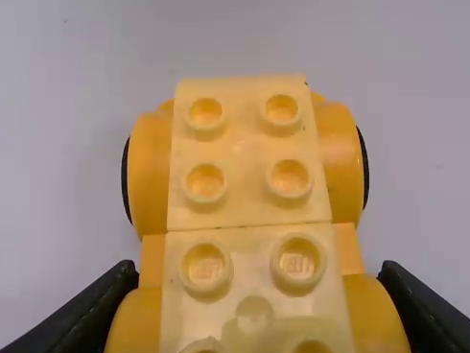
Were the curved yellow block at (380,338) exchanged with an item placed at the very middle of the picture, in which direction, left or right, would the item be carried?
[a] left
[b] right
[b]
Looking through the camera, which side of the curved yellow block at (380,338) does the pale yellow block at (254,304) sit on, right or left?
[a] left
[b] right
[a]
